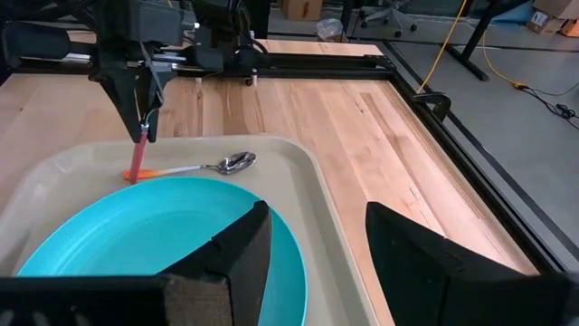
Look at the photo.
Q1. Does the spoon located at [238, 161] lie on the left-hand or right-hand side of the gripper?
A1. Left.

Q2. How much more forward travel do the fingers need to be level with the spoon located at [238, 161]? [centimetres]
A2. 28.8 centimetres.

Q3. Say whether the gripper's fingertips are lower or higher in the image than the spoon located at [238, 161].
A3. Lower.

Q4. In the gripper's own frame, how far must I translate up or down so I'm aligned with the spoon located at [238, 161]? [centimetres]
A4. Down 8.7 centimetres.

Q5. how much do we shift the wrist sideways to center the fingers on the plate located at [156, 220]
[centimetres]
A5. Left 16.9 centimetres.

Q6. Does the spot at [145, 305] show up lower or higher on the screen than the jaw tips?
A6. Lower.

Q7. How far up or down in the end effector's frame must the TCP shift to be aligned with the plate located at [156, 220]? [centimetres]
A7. Down 12.1 centimetres.

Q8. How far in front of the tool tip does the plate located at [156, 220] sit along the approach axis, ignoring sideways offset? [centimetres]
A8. 19.0 centimetres.

